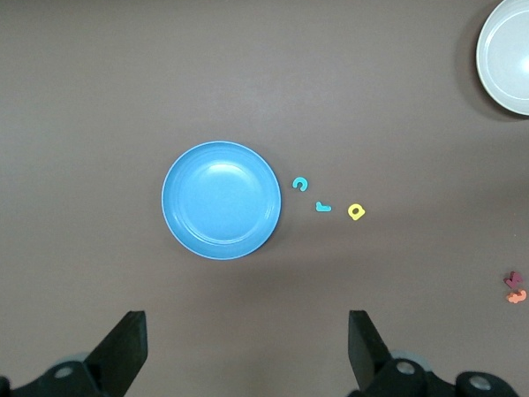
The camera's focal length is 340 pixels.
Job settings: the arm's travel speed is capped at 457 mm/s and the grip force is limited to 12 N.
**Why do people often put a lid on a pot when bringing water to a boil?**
A lid traps heat and steam, so the water boils sooner.

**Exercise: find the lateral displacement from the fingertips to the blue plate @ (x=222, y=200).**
left by 0.07m

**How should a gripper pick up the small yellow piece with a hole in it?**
Close the fingers gently on its opposite outer sides and lift it straight up.

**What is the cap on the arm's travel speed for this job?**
457 mm/s

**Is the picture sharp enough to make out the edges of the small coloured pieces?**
Yes, the small pieces have clear, distinct edges.

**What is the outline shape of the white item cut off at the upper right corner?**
Round

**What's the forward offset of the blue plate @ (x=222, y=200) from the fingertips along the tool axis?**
0.42m

